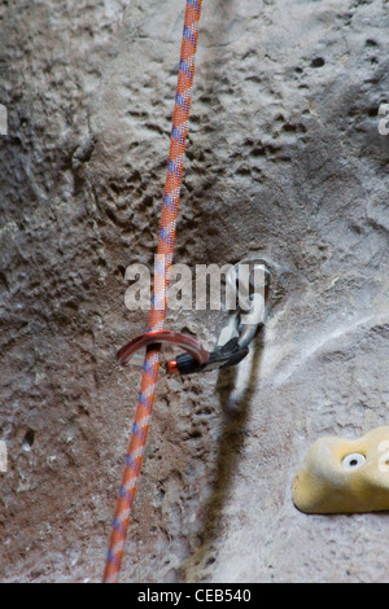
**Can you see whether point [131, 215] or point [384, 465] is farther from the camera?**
Point [131, 215].

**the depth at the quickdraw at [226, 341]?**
70.7 cm.

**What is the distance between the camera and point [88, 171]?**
73.2 cm.

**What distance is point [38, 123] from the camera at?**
75.4 cm.

